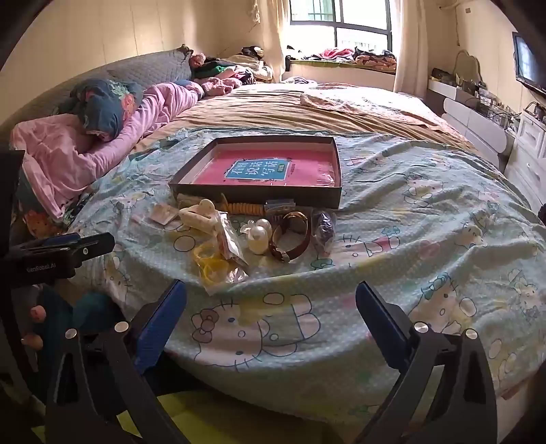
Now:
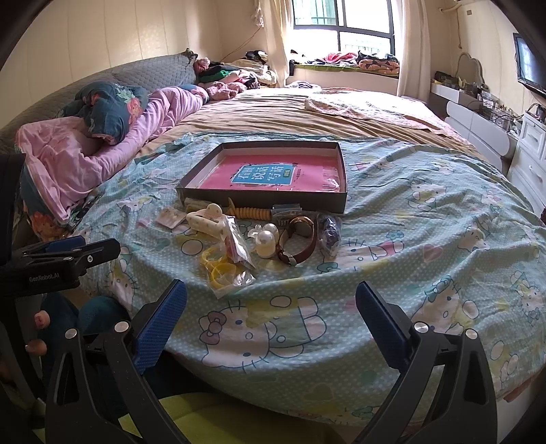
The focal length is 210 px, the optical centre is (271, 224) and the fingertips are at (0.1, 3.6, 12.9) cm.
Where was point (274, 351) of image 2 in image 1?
[267, 350]
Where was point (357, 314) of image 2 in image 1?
[353, 312]
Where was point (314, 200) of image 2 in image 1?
[308, 195]
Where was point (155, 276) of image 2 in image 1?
[147, 273]
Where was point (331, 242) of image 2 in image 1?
[325, 238]
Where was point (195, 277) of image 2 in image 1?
[187, 274]
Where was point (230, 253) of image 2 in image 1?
[222, 249]
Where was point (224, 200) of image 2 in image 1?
[217, 196]
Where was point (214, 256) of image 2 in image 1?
[206, 253]
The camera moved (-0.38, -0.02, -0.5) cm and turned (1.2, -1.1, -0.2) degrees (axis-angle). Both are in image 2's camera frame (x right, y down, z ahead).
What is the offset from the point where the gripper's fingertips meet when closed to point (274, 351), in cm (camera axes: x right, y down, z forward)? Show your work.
Same point in image 1: (267, 350)
Lens distortion: too large to triangulate
Depth ~ 17.8 cm
Right of the camera ~ 0.3 cm
Down from the camera ~ 12.4 cm
From the fingertips = (right, down, depth) - fingertips = (0.3, 12.4, 17.8) - (0.1, 3.6, 12.9) = (0.2, 8.8, 4.9) cm
Would the fingertips close on that exact spot? no
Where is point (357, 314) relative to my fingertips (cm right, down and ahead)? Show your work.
Same point in image 1: (353, 312)
Lens distortion: too large to triangulate
Depth ~ 19.1 cm
Right of the camera ~ 9.0 cm
Down from the camera ~ 9.3 cm
From the fingertips = (right, down, depth) - fingertips = (9.0, 9.3, 19.1) - (0.1, 3.6, 12.9) = (8.9, 5.7, 6.2) cm
Would the fingertips close on that exact spot? no
